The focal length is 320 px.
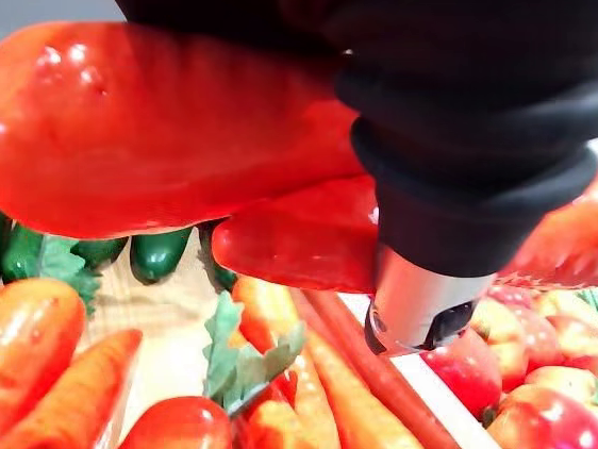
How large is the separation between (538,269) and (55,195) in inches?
5.79

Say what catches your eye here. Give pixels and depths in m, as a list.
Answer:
- fat orange-red carrot (145, 125): 0.068 m

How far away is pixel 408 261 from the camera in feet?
0.254

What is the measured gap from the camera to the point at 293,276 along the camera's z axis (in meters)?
0.092

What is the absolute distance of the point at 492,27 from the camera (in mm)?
42

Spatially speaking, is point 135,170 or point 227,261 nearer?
point 135,170

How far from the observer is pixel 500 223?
0.063m

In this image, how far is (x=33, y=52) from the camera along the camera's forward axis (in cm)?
6.4

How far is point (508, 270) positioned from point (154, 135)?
0.119m

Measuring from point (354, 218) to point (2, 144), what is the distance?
79mm

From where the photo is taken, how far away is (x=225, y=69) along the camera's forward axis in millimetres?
71

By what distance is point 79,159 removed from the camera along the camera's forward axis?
0.066 m

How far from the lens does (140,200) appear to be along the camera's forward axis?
7.4cm

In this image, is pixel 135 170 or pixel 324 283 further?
pixel 324 283

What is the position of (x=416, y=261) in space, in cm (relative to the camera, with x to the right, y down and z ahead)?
(2.8, 0.9, 7.6)

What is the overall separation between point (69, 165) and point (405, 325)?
92mm

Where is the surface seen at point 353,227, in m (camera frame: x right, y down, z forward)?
(0.015, 0.001, 0.089)
